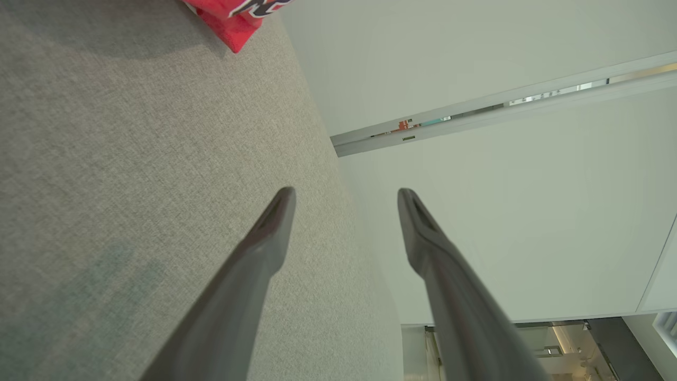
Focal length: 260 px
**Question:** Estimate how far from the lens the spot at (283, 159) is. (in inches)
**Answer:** 10.7

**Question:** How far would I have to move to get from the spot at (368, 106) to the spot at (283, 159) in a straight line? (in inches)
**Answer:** 19.7

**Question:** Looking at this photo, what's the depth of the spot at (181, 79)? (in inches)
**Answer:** 6.8

